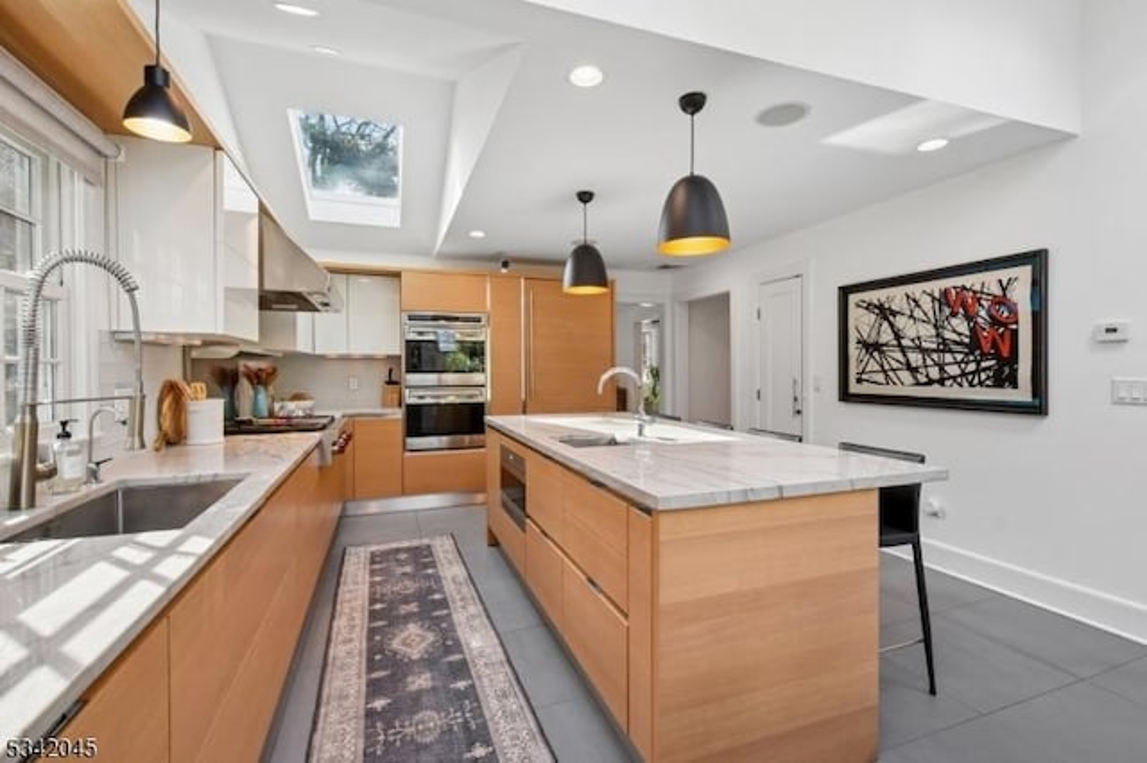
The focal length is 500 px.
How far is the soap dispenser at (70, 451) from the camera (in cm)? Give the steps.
Edge pixels: (69, 419), (69, 492)
Real size ≈ 19.9 cm
Apparent size = 492 - 419 = 73 px
Depth = focal length * real size / apparent size = 500 * 19.9 / 73 = 136.3 cm
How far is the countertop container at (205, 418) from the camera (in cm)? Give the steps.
Edge pixels: (205, 398), (205, 445)
Real size ≈ 21.7 cm
Apparent size = 445 - 398 = 47 px
Depth = focal length * real size / apparent size = 500 * 21.7 / 47 = 230.9 cm
